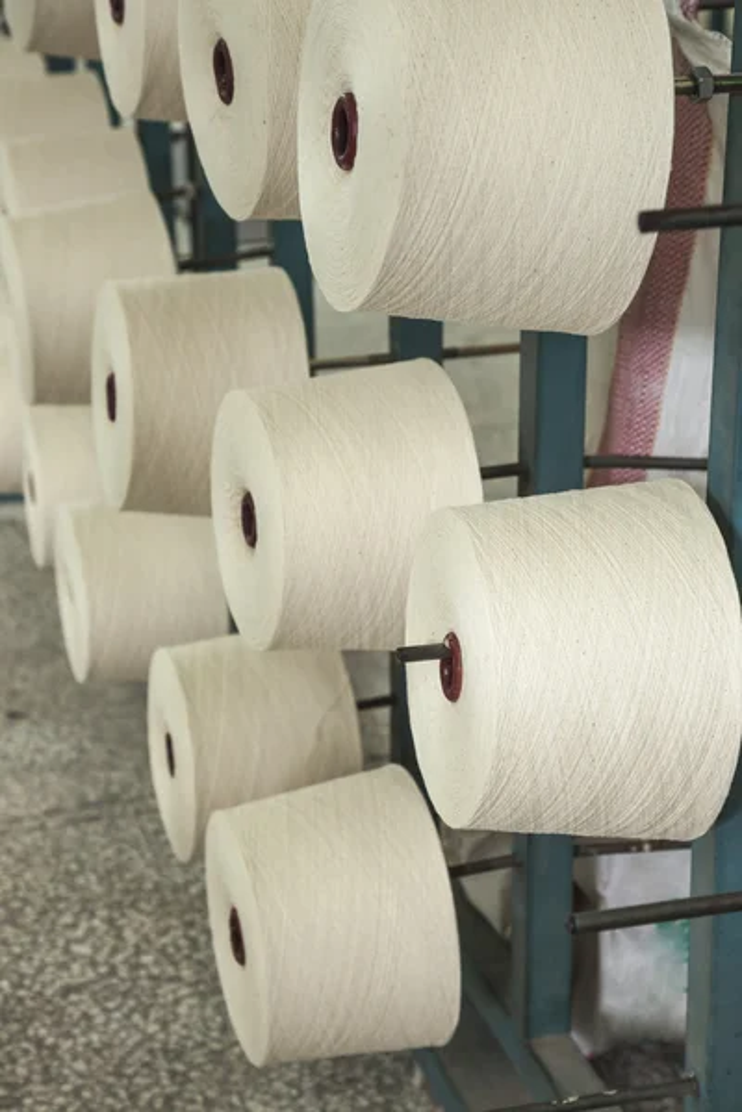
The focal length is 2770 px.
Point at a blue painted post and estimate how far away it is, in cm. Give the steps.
Location: (544, 857)
Opposite edges: (538, 1035), (555, 334)
Size in the image = √((555 − 538)² + (1035 − 334)²) = 701 px
True size ≈ 51.5 cm
Distance from the camera = focal length × true size ÷ size in the image = 2770 × 51.5 ÷ 701 = 203.5 cm
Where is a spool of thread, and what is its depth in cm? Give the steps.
Location: (336, 918)
Opposite edges: (318, 788), (351, 1051)
Size in the image = √((351 − 318)² + (1051 − 788)²) = 265 px
True size ≈ 19.0 cm
Distance from the camera = focal length × true size ÷ size in the image = 2770 × 19.0 ÷ 265 = 198.6 cm
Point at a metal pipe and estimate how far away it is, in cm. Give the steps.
Location: (388, 358)
Opposite edges: (312, 366), (520, 347)
Size in the image = √((520 − 312)² + (366 − 347)²) = 209 px
True size ≈ 17.3 cm
Distance from the camera = focal length × true size ÷ size in the image = 2770 × 17.3 ÷ 209 = 229.3 cm
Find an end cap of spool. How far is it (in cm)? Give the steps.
Location: (345, 132)
Opposite edges: (344, 169), (345, 93)
Size in the image = √((345 − 344)² + (169 − 93)²) = 76 px
True size ≈ 4.5 cm
Distance from the camera = focal length × true size ÷ size in the image = 2770 × 4.5 ÷ 76 = 164.0 cm
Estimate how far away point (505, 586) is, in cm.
158.9
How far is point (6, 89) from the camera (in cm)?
277.4
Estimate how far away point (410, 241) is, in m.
1.576
